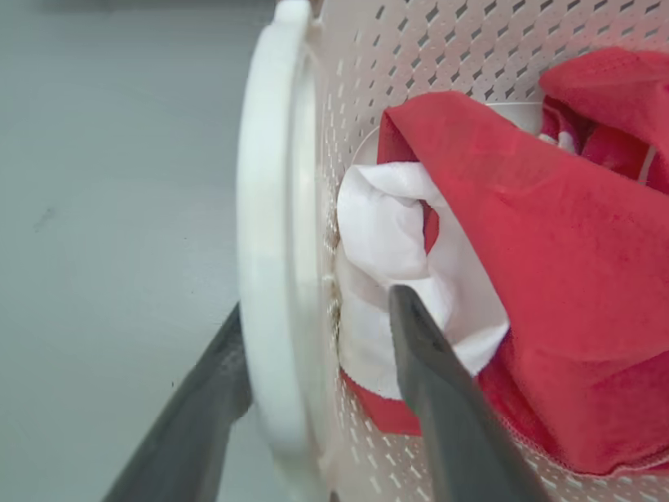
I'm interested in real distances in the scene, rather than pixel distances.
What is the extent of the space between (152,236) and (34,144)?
10.1 centimetres

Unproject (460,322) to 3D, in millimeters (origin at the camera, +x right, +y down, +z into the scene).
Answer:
(51, 29, 161)

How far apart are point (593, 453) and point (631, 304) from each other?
0.072 m

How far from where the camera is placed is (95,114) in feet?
0.864

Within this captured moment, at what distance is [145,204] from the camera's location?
0.851ft

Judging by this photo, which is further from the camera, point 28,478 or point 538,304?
point 28,478

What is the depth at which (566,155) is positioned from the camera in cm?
15.3

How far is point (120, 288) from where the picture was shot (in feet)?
0.832

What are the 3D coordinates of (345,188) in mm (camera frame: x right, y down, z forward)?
(5, -27, 182)

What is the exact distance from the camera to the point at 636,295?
0.483ft

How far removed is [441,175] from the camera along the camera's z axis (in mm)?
171

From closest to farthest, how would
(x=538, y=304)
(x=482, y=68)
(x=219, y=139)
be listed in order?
(x=538, y=304) → (x=482, y=68) → (x=219, y=139)

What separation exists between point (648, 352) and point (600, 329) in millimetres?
20

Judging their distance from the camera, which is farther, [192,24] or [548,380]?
[192,24]

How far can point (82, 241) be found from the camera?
25.6 centimetres

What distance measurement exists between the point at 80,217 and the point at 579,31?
29.3 centimetres

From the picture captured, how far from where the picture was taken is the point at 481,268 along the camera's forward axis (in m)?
0.162
